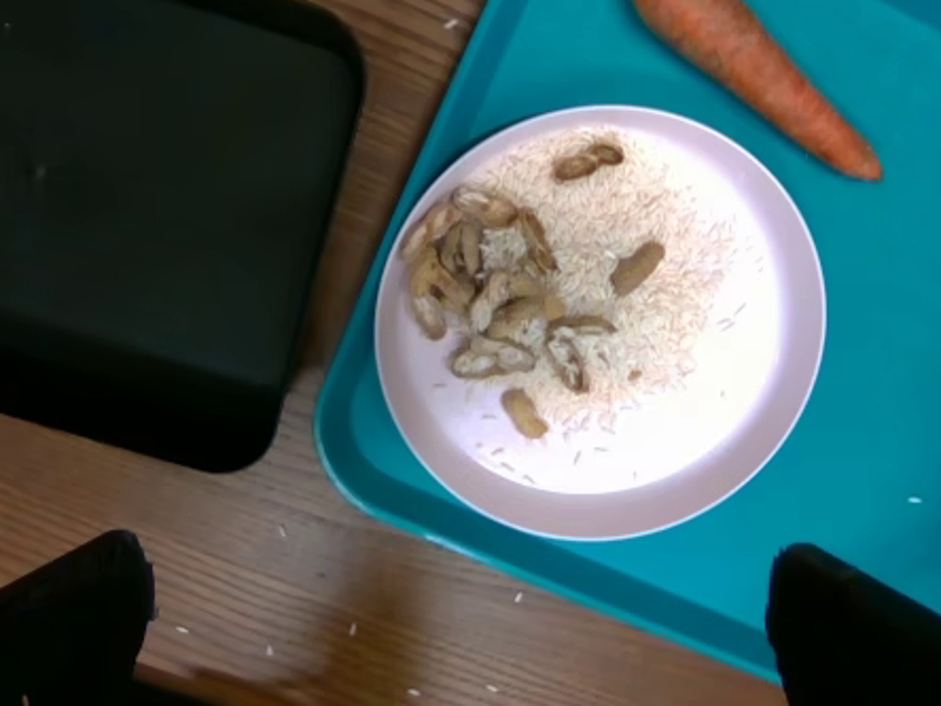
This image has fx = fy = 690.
> camera image wise should i go up or down to be aiming at the carrot
up
> Would you say the pale plate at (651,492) is left or right of the gripper?
right
> If we only count the gripper's forward direction, how far is the carrot from the fingertips (cm)? Leave out the unit.
20
> How far ahead, along the approach direction, is the pale plate from the gripper fingers (cm)? Leave out the unit.
18
> Is the target, the carrot, left or right of where the fingers are?
right
